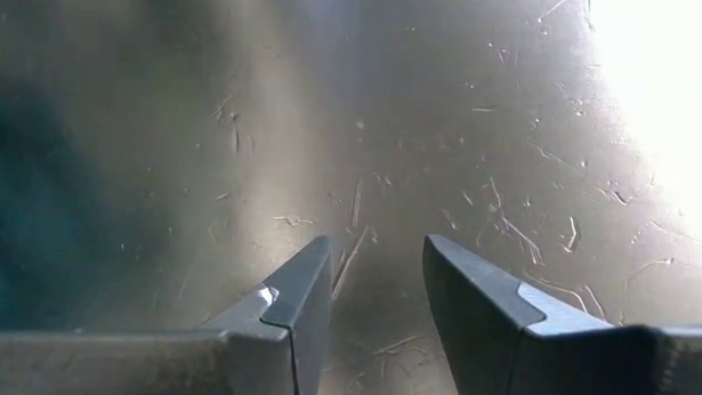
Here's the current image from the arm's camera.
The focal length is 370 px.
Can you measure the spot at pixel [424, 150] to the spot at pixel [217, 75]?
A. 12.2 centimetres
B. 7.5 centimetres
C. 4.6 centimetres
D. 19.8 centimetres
A
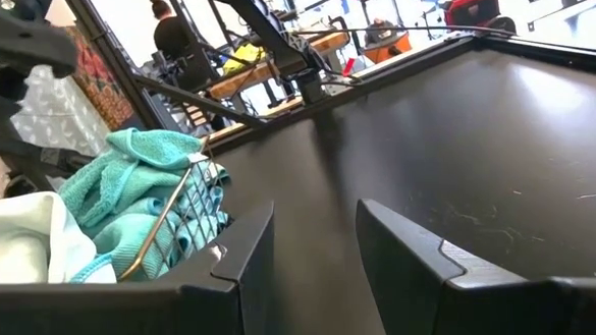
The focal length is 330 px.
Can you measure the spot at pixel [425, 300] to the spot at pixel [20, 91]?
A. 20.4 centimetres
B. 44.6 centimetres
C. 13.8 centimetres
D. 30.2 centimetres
D
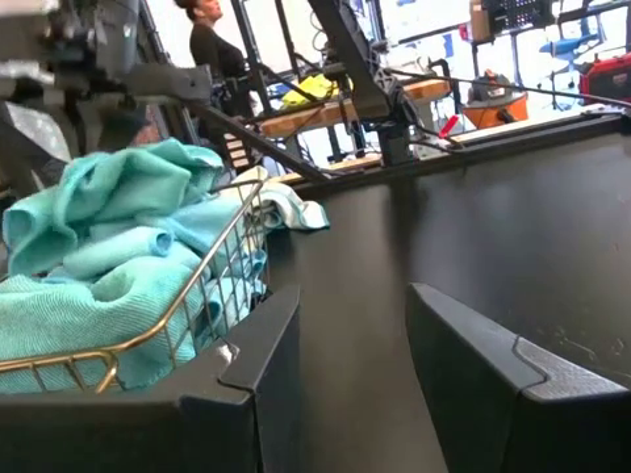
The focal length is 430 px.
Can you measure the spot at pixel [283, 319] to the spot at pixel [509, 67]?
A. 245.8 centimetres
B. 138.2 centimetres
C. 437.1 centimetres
C
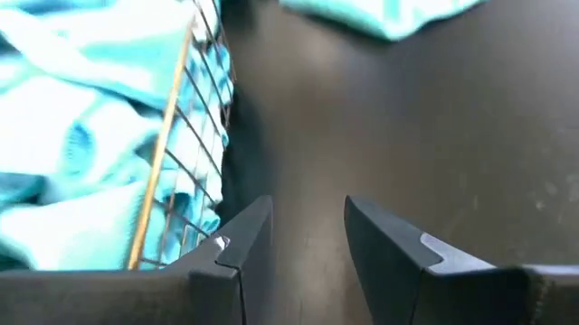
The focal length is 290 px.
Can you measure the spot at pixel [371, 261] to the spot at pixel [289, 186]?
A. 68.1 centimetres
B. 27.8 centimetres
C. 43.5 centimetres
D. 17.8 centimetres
D
